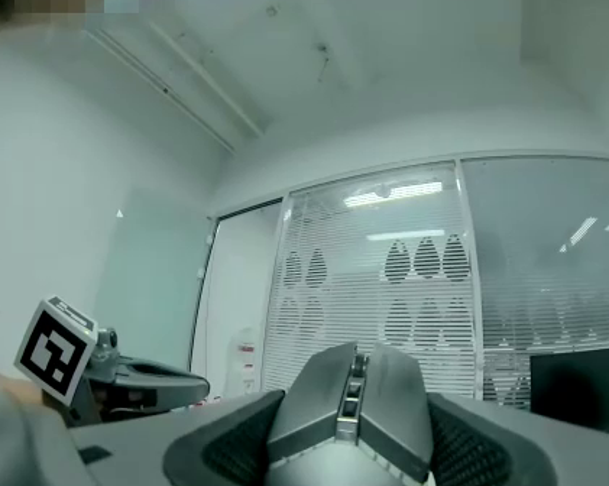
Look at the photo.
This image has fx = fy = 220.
**Need to know the nearer one: the point at (408, 343) or the point at (172, 195).**
point at (408, 343)

**What's the camera's distance to the point at (511, 207) in centimeters?**
84.3

**In this image, which is closer: the point at (214, 201) or the point at (399, 334)?**
point at (399, 334)

